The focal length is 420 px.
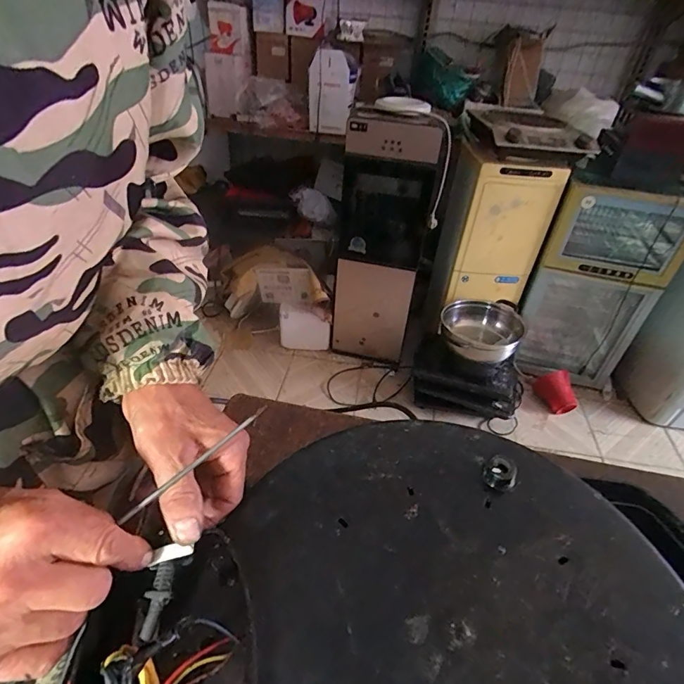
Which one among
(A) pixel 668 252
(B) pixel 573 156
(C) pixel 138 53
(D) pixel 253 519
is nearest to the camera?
(C) pixel 138 53

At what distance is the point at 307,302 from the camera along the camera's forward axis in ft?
5.34

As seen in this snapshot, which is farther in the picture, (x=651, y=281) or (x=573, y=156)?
(x=651, y=281)

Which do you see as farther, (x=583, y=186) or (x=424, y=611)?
(x=583, y=186)

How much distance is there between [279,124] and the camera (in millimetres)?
1615

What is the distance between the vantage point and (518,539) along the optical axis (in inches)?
11.93

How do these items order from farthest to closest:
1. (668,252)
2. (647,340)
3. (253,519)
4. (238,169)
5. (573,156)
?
(238,169)
(647,340)
(668,252)
(573,156)
(253,519)

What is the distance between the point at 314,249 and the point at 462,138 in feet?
2.40

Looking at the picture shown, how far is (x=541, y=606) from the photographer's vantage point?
270mm

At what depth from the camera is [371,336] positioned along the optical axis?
160.6cm

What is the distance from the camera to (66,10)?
17.2 centimetres

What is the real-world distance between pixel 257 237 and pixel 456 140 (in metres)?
0.91

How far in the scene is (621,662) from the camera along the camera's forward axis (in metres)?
0.25

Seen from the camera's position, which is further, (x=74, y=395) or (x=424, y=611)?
(x=74, y=395)

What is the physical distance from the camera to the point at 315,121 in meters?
1.59

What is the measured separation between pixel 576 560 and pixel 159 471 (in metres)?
0.29

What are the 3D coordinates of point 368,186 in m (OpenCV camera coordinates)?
(0.079, -0.469, 1.272)

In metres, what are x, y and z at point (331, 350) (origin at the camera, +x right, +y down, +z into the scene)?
(-0.041, 0.032, 1.696)

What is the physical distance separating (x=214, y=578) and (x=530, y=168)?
1.12 meters

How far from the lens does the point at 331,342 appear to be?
167.5cm

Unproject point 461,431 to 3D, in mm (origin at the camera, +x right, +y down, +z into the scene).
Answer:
(106, 79, 375)

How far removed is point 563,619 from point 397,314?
1.29 m

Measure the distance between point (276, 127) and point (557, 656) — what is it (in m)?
1.75
